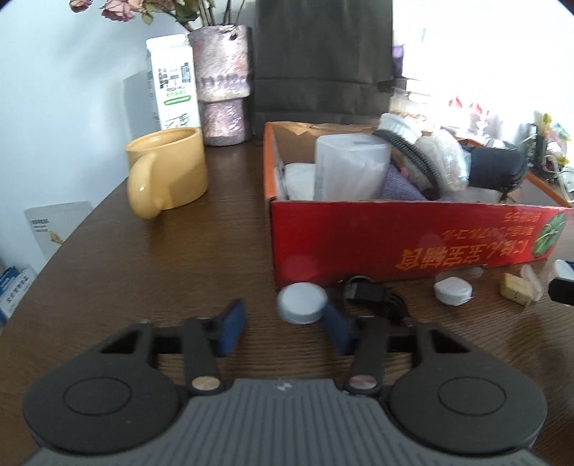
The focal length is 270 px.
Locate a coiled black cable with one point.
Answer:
(372, 299)

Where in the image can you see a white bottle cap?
(302, 303)

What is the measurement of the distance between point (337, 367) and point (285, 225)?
87mm

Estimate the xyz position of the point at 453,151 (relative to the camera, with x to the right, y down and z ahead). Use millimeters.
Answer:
(154, -80, 201)

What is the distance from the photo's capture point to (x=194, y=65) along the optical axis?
393 millimetres

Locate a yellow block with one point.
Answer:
(516, 292)

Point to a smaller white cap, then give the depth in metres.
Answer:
(452, 291), 0.162 metres

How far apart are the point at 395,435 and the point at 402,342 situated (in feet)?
0.174

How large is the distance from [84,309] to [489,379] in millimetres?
247

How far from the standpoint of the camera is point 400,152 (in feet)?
0.693

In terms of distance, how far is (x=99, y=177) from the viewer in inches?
24.89

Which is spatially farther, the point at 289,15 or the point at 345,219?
the point at 289,15

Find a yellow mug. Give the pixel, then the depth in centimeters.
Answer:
(169, 174), 26.2 centimeters

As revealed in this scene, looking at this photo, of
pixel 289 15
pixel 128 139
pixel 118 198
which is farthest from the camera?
pixel 128 139

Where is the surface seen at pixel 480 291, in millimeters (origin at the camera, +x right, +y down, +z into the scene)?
(160, 43, 174)

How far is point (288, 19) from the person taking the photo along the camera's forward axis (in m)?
0.358

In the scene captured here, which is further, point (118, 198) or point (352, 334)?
point (118, 198)

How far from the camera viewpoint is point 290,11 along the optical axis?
0.349 meters

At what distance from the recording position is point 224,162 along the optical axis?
1.360 feet

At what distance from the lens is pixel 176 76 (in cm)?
36.3

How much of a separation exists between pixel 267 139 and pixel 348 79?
0.927 ft

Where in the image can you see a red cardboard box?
(394, 244)

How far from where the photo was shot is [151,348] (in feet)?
0.238
